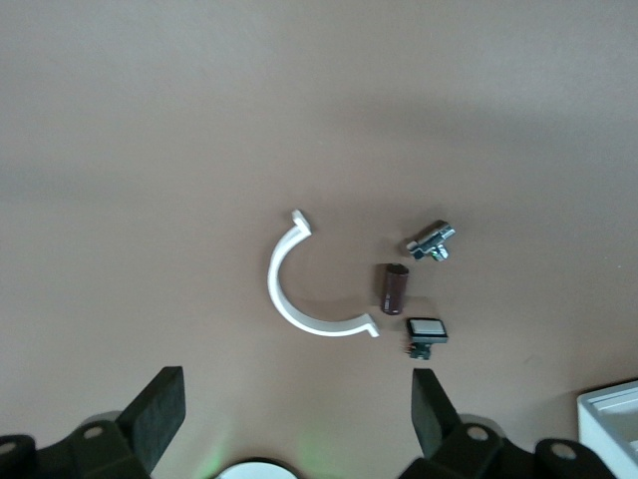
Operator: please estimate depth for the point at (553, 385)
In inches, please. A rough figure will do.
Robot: 23 in
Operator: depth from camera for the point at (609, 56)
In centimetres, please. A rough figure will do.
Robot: 40 cm
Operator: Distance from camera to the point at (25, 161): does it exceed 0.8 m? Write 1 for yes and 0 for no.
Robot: 0
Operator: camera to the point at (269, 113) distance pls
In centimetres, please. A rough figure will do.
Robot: 42 cm
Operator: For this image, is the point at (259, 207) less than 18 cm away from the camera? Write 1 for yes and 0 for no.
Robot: 0
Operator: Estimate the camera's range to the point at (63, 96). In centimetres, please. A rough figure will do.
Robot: 40 cm
